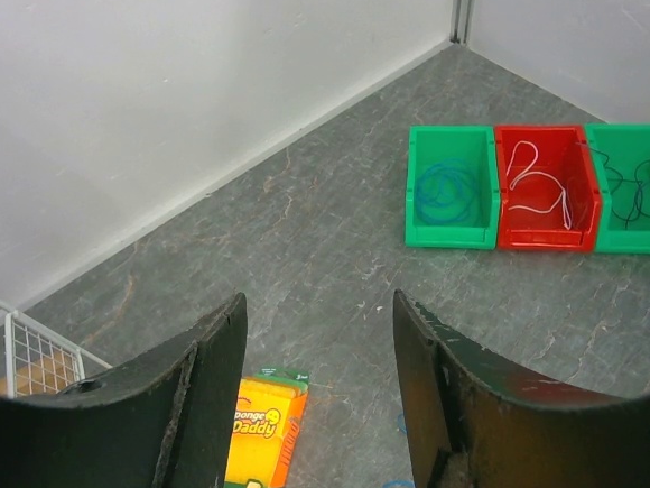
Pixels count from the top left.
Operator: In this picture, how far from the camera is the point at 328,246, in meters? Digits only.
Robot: 0.662
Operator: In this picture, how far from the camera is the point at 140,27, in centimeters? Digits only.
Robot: 56.0
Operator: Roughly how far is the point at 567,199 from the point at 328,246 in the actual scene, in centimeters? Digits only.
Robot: 34.9
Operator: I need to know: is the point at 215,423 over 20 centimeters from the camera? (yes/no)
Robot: no
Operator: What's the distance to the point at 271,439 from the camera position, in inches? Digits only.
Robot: 18.1
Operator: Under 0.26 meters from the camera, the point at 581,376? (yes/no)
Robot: no
